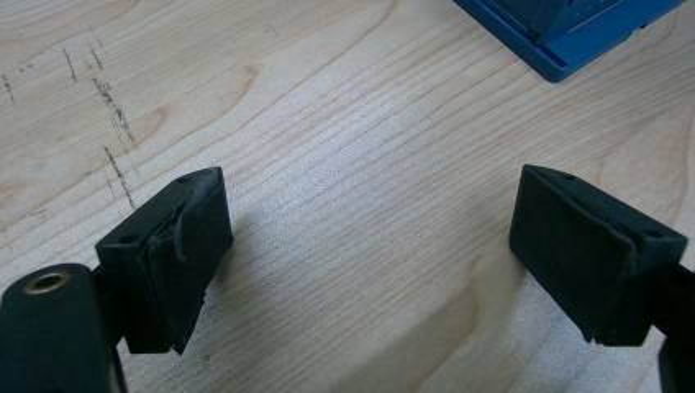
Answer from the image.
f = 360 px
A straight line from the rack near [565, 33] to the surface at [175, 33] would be fourteen centimetres long.
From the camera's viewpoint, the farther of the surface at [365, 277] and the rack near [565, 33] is the rack near [565, 33].
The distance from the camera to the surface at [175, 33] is fourteen centimetres.
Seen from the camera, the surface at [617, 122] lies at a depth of twelve centimetres.
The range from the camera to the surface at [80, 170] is eleven centimetres.
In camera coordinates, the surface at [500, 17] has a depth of thirteen centimetres.
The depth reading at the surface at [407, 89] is twelve centimetres.
